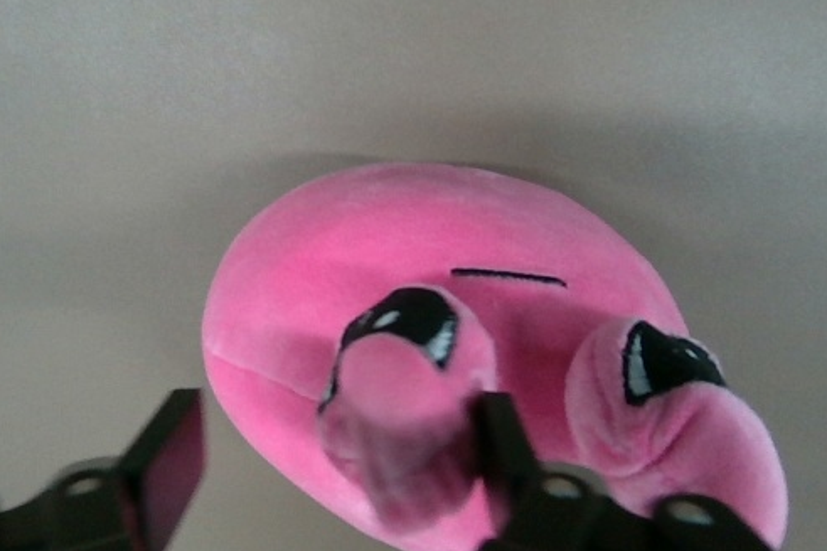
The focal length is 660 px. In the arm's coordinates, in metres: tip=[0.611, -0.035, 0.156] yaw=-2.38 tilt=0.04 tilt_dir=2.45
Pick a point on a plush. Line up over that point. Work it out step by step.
Plush: at (393, 275)
Going straight down, the gripper lands at: (339, 442)
Offset right in the image ≈ 0.015 m
Offset up in the image ≈ 0.031 m
Image right, in the arm's axes = (cos(yaw), sin(yaw)) = (cos(-2.38), sin(-2.38)) = (-0.724, -0.690)
Image up, in the arm's axes = (-sin(yaw), cos(yaw)) = (0.690, -0.724)
Move = offset right · image right + offset up · image up = 0.015 · (-0.724, -0.690) + 0.031 · (0.690, -0.724) = (0.011, -0.033) m
Goal = tip + move = (0.611, -0.035) + (0.011, -0.033) = (0.622, -0.068) m
Distance to move = √(0.011² + (-0.033)²) = 0.035 m
Lined up to begin with (within 0.02 m)? 0.035 ≥ 0.02, so no
